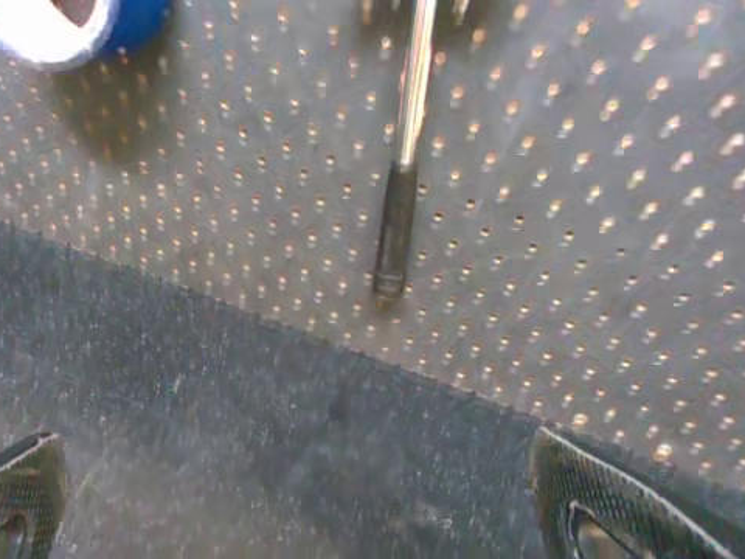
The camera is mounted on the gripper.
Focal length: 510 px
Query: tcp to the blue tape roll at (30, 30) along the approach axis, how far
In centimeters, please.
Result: Around 20.5 cm
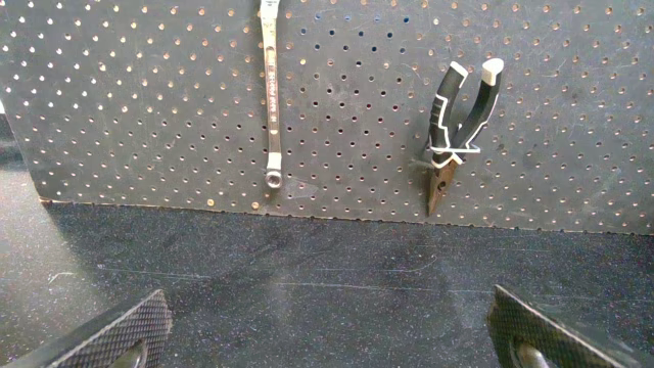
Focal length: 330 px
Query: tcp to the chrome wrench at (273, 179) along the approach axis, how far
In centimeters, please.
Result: Around 25.1 cm
